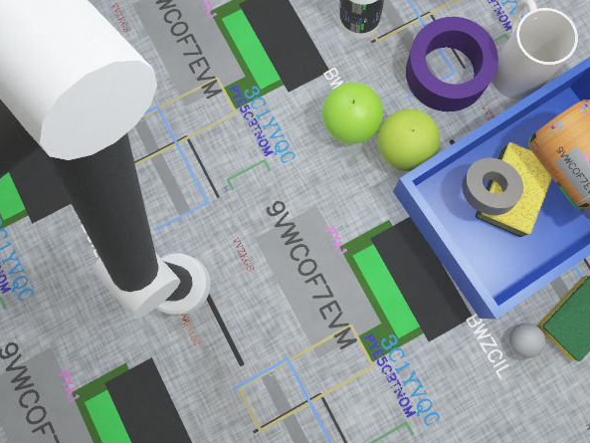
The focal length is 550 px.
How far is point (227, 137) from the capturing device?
30.00 inches

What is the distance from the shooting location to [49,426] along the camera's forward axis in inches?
28.17

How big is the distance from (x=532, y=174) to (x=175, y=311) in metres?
0.484

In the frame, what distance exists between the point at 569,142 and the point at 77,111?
21.99 inches

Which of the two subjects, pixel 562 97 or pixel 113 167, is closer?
pixel 113 167

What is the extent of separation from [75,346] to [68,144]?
553 millimetres

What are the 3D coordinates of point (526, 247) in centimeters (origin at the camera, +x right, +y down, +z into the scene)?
(30.5, 3.4, 70.7)

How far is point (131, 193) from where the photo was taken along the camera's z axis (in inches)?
14.03

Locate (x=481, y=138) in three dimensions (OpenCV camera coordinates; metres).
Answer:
(0.236, -0.105, 0.683)

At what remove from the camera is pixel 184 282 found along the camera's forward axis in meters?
0.661

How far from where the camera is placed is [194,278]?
69.8 centimetres

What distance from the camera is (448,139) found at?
741 mm

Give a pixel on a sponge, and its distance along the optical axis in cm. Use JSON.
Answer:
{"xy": [582, 318], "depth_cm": 66.6}

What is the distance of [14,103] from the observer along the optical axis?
22.8 cm

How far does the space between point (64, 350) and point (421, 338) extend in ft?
1.504

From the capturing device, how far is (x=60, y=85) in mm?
216

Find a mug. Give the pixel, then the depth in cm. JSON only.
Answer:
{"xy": [540, 43], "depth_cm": 71.3}
